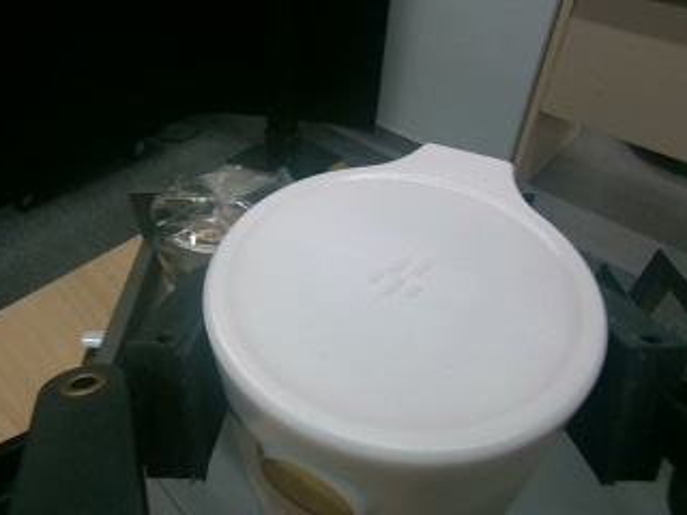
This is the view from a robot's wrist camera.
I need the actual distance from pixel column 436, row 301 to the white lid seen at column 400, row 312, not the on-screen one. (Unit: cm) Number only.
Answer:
0.6
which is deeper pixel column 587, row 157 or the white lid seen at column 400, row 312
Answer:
pixel column 587, row 157
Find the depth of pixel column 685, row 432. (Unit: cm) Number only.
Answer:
6.9
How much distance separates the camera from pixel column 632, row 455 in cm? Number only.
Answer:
7.6
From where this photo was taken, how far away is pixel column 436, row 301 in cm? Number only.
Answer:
7.4
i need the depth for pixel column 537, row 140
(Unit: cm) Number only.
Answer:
158.5
